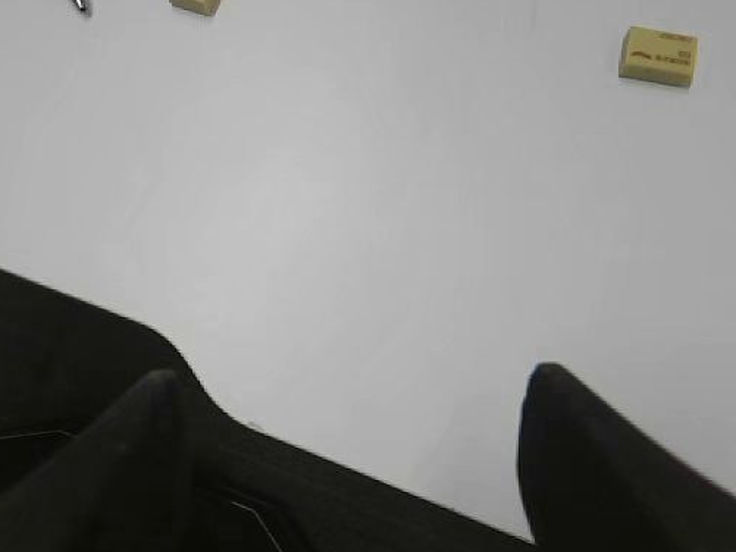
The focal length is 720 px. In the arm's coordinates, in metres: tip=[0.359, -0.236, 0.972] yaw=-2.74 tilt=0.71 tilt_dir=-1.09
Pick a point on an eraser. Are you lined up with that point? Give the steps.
Eraser: pixel (655, 56)
Where the gripper would land if lowered straight down: (378, 457)
Gap right in the image: about 0.133 m
Gap up in the image: about 0.179 m
Image right, in the arm's axes = (cos(yaw), sin(yaw)) = (cos(-2.74), sin(-2.74)) = (-0.920, -0.391)
Image up, in the arm's axes = (-sin(yaw), cos(yaw)) = (0.391, -0.920)
Move = gap right * image right + gap up * image up = 0.133 * (-0.920, -0.391) + 0.179 * (0.391, -0.920) = (-0.052, -0.217) m
Target = tip + move = (0.359, -0.236) + (-0.052, -0.217) = (0.307, -0.453) m
Distance to move = sqrt((-0.052)^2 + (-0.217)^2) = 0.223 m
Lined up (within 0.02 m)? 0.223 >= 0.02, so no
